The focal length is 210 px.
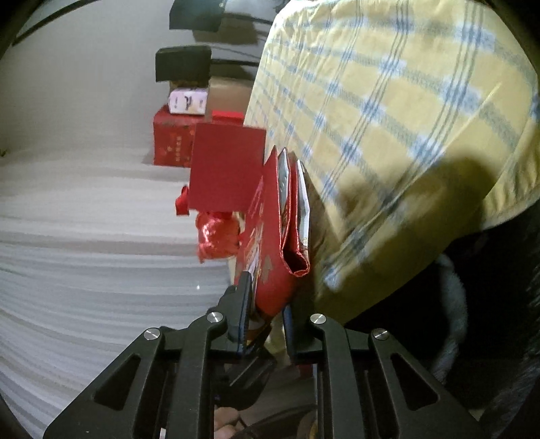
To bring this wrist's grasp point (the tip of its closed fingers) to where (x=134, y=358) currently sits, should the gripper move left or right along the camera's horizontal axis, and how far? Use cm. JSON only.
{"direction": "left", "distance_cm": 4.8}

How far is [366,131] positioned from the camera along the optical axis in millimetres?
99

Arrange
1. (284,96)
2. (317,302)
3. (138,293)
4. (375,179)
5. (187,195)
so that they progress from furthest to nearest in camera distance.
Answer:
(138,293)
(187,195)
(284,96)
(317,302)
(375,179)

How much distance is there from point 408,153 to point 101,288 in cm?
80.1

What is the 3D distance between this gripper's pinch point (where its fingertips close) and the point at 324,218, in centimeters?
5.9

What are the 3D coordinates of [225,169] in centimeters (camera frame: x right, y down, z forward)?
(-5.1, -7.1, 26.2)

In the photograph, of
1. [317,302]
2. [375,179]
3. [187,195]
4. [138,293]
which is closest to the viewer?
[375,179]

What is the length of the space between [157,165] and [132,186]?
152mm

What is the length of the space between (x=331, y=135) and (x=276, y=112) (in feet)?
0.435

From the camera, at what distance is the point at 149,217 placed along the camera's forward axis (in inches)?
24.65

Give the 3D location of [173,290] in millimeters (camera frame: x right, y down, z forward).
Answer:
(-304, 222, 623)

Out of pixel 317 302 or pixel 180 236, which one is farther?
pixel 180 236

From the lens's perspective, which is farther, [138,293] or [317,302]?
[138,293]

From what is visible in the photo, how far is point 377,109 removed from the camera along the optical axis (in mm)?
88

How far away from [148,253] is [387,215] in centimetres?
68.6

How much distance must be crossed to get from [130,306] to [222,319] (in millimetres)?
678

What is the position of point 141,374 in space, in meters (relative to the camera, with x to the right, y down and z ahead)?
(-0.039, 0.047, 0.044)

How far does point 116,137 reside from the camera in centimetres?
95.5

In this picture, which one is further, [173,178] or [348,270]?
[173,178]

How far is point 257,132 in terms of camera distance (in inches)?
10.40

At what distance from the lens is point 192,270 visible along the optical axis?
2.160ft

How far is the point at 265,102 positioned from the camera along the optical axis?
0.908 ft

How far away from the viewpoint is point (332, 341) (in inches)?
2.56

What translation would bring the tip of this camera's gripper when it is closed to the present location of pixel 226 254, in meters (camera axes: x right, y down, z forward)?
(-0.078, 0.024, 0.281)

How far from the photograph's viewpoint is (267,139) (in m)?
0.267

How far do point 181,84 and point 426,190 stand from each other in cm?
94.4

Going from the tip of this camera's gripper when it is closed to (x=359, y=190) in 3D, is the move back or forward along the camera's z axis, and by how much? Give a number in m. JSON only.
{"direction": "back", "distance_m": 0.022}
